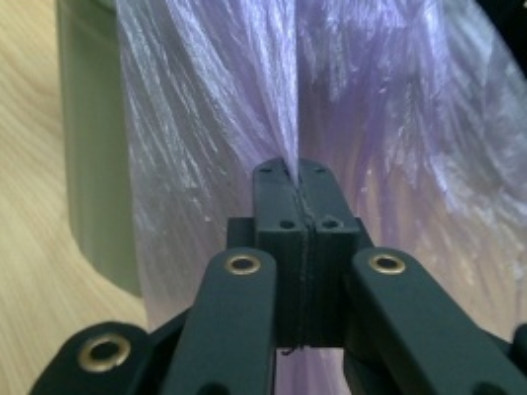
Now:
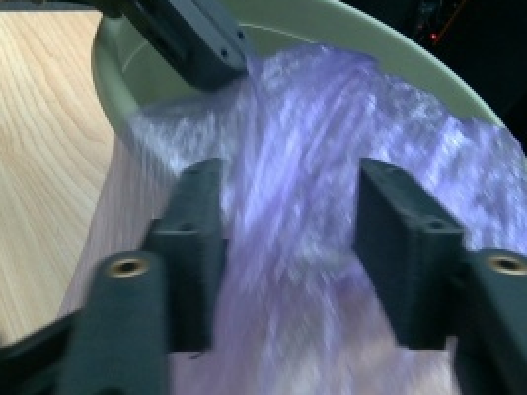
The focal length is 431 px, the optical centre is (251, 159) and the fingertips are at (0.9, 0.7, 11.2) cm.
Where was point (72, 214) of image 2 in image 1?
[27, 155]
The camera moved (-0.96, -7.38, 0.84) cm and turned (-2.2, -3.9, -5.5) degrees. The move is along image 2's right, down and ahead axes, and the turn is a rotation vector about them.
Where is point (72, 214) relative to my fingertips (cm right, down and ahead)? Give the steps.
Match in image 1: (27, 155)
Lens distortion: small
With the camera's turn undone = (27, 155) rotated by (2.2, 3.9, 5.5) degrees = (65, 119)
Shift in y = 119 − 214 = -95 px
Pixels from centre = 119 − 159 = -40 px
Depth = (focal length × move down − pixels from centre × move ahead) ÷ shift = (431 × (-7.38) − (-40) × 0.84) ÷ (-95) = (-3180.78 − (-33.6)) ÷ (-95) = -3147.18 ÷ (-95) = 33.1 cm
Right of the camera = (x − centre x) × depth ÷ focal length = (72 − 251) × 33.1 ÷ 431 = -13.7 cm
Down from the camera = (y − centre y) × depth ÷ focal length = (214 − 159) × 33.1 ÷ 431 = 4.2 cm
From the fingertips = (right, down, depth) − fingertips = (-13.7, 4.2, 33.1) − (0.9, 0.7, 11.2) = (-14.6, 3.5, 21.9) cm
If I closed now, would that point be between the fingertips? no
